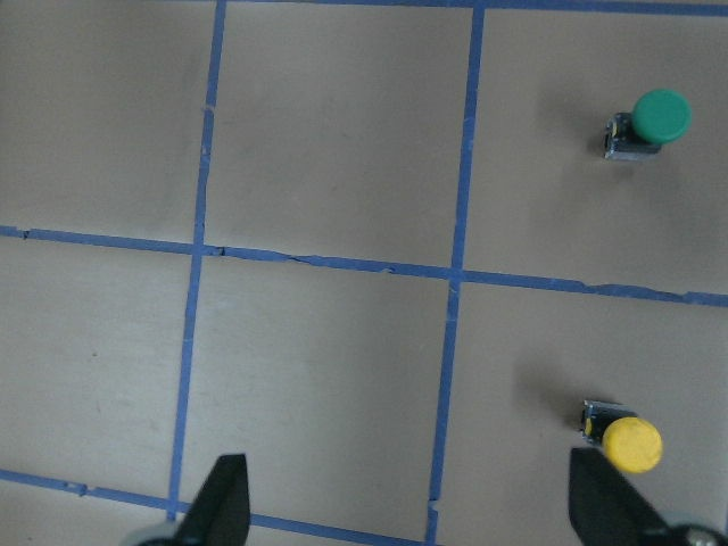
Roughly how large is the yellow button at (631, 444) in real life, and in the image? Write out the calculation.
Actual span: about 4.0 cm
Edges: (603, 444), (662, 444)
Span in the image = 662 - 603 = 59 px
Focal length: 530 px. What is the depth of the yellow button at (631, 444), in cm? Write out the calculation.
Distance from the camera = focal length * actual span / span in the image = 530 * 4.0 / 59 = 35.9 cm
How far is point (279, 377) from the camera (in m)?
0.480
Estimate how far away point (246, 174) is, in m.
0.488
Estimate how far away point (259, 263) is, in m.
0.485
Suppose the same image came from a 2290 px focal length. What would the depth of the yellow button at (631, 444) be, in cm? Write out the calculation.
Distance from the camera = focal length * actual span / span in the image = 2290 * 4.0 / 59 = 155.3 cm
